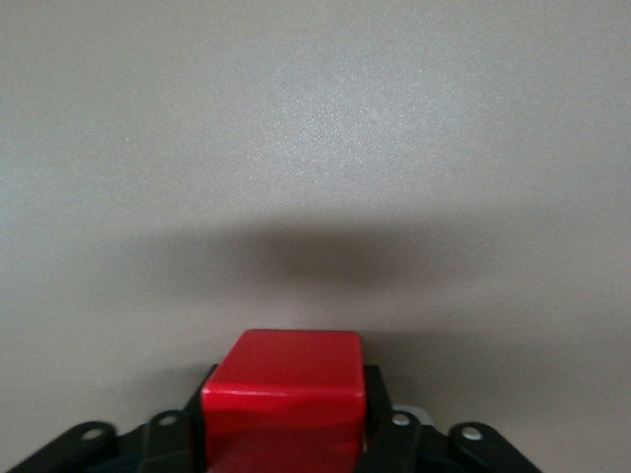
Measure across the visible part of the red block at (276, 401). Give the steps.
True size ~ 4.9 cm
Endpoints: (202, 401), (365, 401)
Size in pixels = 365 - 202 = 163 px
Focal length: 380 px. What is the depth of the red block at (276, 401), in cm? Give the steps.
Depth = focal length * true size / size in pixels = 380 * 4.9 / 163 = 11.4 cm
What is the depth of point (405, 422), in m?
0.11
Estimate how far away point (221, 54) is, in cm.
14.8
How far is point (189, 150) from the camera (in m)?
0.15
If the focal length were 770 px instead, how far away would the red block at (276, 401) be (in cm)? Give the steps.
Depth = focal length * true size / size in pixels = 770 * 4.9 / 163 = 23.1 cm
